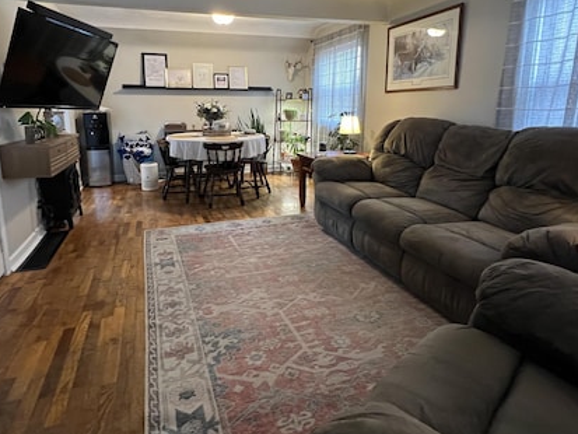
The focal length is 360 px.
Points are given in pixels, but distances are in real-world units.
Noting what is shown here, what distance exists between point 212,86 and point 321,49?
193 cm

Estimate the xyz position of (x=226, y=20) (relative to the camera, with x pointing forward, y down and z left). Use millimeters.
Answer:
(4336, -2585, 831)

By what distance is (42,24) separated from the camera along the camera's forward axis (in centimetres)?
214

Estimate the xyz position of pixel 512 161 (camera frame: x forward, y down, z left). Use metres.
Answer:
(2.49, -0.40, -1.51)

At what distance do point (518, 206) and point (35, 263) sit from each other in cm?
352

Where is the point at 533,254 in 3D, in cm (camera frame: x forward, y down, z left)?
(177, 16, -114)

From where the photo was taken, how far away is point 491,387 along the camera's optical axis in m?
1.06

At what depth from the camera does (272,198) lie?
4.80 metres

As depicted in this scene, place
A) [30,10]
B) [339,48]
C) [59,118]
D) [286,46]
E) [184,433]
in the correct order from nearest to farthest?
1. [184,433]
2. [30,10]
3. [59,118]
4. [339,48]
5. [286,46]

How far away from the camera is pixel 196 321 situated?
2137 millimetres

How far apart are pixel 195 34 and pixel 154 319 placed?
16.3ft

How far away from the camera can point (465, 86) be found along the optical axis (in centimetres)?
311

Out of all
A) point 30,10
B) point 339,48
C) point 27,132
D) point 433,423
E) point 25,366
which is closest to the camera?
point 433,423

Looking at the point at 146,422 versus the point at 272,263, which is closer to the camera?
the point at 146,422

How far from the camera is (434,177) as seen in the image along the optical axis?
3044 millimetres

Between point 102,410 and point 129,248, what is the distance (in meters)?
1.78

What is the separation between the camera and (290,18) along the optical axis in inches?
146

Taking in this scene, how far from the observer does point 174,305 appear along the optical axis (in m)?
2.29

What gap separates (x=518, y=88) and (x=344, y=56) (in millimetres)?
2770

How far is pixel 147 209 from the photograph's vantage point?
422 centimetres

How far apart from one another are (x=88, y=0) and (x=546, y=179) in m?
3.90

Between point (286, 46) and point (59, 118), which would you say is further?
point (286, 46)

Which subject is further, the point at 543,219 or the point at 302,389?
the point at 543,219
